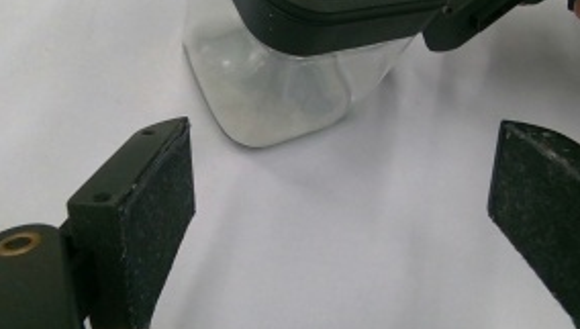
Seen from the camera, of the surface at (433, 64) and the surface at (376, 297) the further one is the surface at (433, 64).
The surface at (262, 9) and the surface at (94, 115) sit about 93 mm from each other.
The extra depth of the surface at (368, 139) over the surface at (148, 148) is 123 mm.
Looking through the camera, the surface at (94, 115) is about 179 mm away.
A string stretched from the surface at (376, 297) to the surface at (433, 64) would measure 135 mm.
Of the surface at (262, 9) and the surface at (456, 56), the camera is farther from the surface at (456, 56).
